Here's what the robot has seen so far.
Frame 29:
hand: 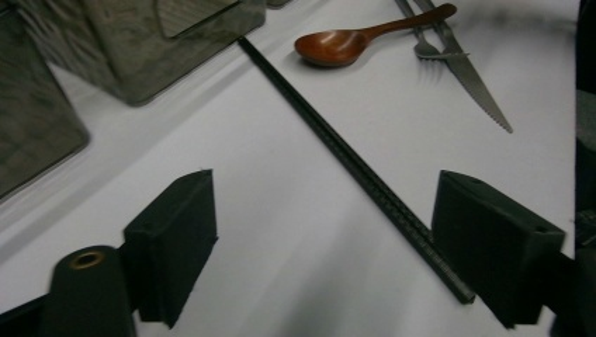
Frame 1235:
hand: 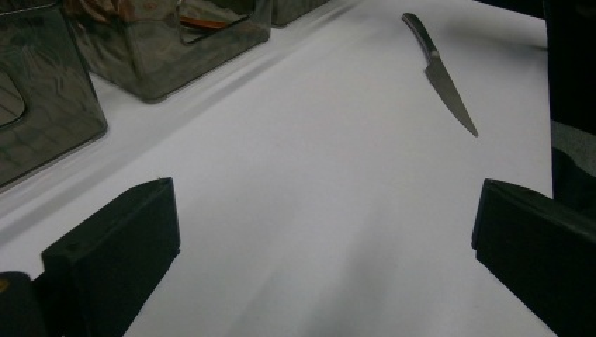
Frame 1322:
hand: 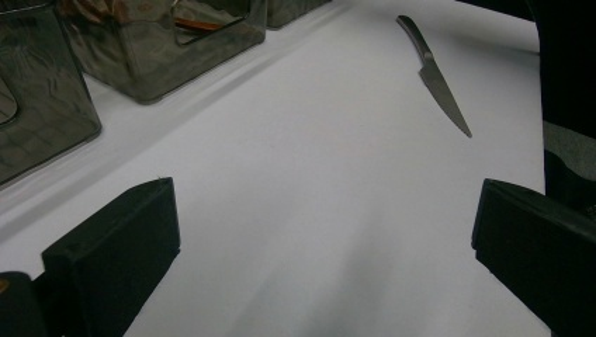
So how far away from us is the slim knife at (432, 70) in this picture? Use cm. About 30.3 centimetres.
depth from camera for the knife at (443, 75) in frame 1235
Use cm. About 29.4 centimetres.
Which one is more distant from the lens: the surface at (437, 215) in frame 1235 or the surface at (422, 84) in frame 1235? The surface at (422, 84) in frame 1235.
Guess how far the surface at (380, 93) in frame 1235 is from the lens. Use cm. About 26.2 centimetres.
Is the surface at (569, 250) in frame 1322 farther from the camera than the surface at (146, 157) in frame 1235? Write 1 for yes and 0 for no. 0
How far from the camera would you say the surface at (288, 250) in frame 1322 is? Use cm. About 15.5 centimetres.
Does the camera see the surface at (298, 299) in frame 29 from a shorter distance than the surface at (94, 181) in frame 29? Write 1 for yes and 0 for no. 1
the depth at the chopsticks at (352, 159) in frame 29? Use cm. About 18.6 centimetres.
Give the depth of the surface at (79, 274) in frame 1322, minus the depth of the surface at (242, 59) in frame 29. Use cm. -18.9 centimetres.
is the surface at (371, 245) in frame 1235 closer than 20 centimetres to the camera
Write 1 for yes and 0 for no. 1
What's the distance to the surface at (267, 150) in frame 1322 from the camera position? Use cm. About 20.1 centimetres.
